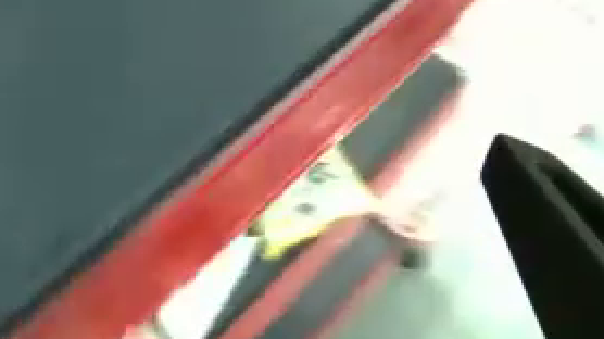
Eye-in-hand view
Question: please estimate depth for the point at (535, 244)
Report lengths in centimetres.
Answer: 11.9 cm or so.

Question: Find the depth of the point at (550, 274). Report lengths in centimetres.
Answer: The camera is 11.5 cm from the point at (550, 274).

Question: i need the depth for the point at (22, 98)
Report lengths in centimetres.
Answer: It's roughly 29.4 cm from the lens.

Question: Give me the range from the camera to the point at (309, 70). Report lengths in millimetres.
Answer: Looks like 340 mm.

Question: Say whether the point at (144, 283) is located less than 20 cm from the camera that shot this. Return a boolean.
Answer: False

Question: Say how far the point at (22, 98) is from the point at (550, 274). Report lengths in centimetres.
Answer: Straight line: 24.3 cm.

